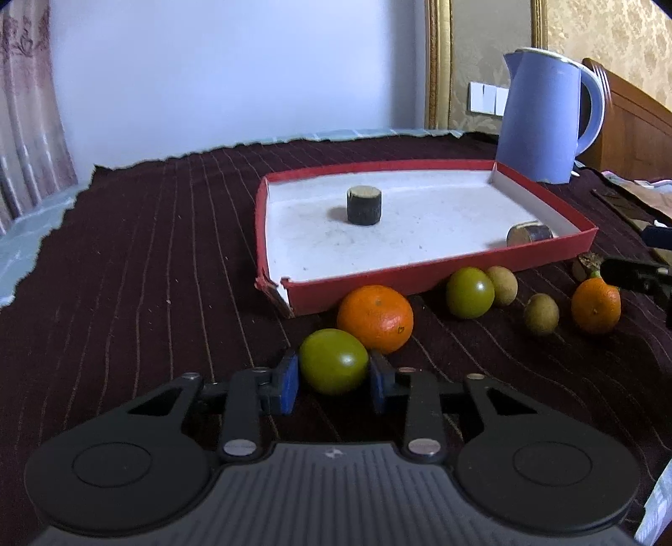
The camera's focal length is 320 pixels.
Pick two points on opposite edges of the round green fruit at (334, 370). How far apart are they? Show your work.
Real size: about 3.0 cm
Edges: (331, 328), (337, 395)
Size in pixels = sqrt((337 - 331)^2 + (395 - 328)^2) = 67 px
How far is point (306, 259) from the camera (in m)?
0.252
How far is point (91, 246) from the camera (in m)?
0.293
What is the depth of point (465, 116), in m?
0.753
